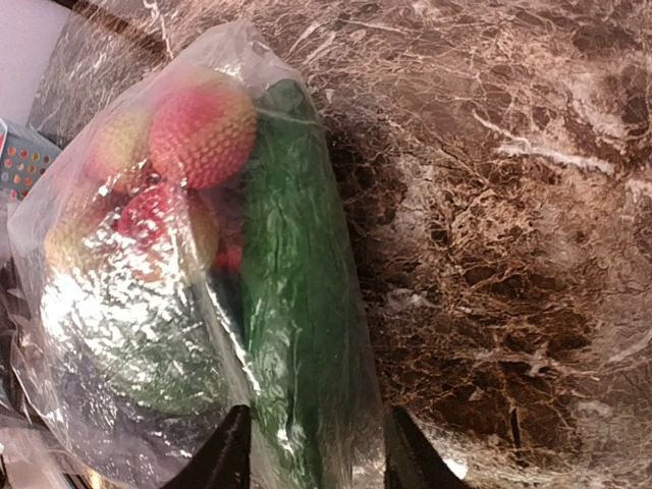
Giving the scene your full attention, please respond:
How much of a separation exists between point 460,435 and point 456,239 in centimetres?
7.6

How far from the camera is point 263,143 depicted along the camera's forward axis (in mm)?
104

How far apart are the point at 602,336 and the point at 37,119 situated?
760mm

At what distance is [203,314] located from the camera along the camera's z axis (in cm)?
10.2

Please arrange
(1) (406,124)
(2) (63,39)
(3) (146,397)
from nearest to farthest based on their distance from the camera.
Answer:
1. (3) (146,397)
2. (1) (406,124)
3. (2) (63,39)

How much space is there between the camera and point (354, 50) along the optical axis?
0.154 m

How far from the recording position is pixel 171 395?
0.110 m

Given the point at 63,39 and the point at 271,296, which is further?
the point at 63,39

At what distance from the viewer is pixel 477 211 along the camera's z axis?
121mm

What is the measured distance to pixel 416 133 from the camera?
0.135m

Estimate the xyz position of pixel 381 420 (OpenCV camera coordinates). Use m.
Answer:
(0.026, 0.071, 0.128)

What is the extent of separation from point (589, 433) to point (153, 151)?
184 millimetres

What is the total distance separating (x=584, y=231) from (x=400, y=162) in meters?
0.078

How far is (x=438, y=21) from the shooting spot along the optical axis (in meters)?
0.134

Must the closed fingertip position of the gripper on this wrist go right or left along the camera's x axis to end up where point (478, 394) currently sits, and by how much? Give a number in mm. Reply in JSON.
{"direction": "right", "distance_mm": 60}

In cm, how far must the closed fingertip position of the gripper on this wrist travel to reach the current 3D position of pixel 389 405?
4.7

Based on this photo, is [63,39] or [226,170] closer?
[226,170]

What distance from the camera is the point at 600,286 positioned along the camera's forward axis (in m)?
0.095

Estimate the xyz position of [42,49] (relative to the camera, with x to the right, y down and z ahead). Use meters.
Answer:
(-0.627, -0.448, 0.537)

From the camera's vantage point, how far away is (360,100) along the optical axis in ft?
0.491

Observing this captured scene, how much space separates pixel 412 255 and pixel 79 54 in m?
0.551

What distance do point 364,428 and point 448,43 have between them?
169mm

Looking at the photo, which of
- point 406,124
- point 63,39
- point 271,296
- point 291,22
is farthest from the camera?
point 63,39

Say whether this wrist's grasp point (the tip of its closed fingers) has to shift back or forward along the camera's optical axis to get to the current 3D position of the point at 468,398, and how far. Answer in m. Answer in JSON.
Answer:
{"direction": "forward", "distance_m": 0.021}

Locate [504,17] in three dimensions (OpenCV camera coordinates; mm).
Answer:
(84, -102, 118)

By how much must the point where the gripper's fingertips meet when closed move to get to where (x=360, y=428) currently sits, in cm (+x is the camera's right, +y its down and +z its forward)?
(1.7, 2.2, 3.4)
